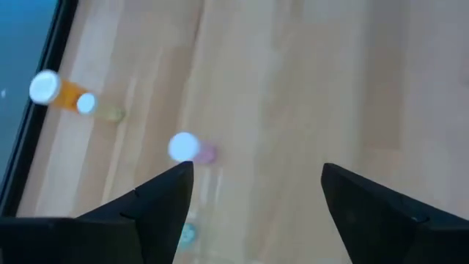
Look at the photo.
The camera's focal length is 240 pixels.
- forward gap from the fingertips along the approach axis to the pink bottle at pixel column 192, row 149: 4 inches.
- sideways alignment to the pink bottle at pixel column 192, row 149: Left: 2 inches.
